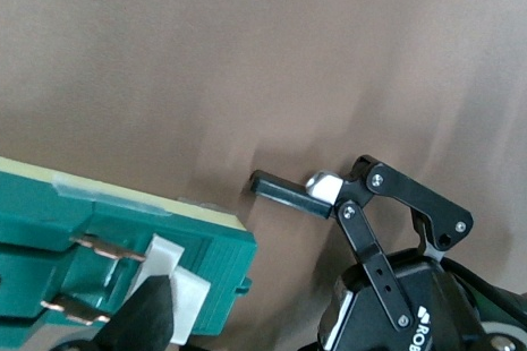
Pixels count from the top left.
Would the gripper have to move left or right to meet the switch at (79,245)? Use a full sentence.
With respect to the fingers, the switch at (79,245) is located on the left.
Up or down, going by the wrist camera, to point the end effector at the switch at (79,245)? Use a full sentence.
To point straight at the switch at (79,245), the robot's hand shifts in its camera picture up.
